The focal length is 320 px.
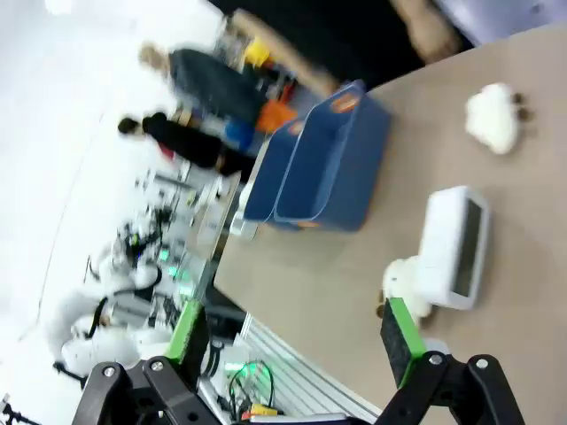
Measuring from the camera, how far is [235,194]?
87.44 inches

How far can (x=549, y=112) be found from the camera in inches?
11.44

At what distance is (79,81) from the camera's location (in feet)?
13.328

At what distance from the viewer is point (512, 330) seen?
0.269 meters

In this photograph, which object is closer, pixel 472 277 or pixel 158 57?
pixel 472 277

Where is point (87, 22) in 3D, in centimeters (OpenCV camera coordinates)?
(-325.6, -324.8, 388.7)

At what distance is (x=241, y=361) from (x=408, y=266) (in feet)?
2.745

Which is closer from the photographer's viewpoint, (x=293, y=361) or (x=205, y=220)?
(x=293, y=361)

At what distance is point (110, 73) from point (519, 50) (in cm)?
551.0

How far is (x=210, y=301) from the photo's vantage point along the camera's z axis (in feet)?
7.154

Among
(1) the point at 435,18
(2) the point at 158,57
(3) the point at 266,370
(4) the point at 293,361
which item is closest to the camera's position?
(1) the point at 435,18

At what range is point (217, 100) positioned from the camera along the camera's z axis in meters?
2.023

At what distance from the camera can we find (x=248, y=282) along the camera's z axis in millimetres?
931

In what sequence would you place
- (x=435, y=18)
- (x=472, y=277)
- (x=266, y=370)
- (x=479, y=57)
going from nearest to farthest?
(x=472, y=277), (x=479, y=57), (x=435, y=18), (x=266, y=370)

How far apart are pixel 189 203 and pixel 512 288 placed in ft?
10.977

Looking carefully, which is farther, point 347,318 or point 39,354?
point 39,354

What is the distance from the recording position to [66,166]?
13.738 feet

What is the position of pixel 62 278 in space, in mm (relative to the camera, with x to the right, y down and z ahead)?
(-3552, 957, 4237)

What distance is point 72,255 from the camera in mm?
4325

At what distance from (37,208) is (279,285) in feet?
16.413

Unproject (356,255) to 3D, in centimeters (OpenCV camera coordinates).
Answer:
(12.8, 6.5, 55.4)

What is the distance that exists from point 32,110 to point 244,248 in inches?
195.91

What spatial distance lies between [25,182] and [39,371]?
2.815 m
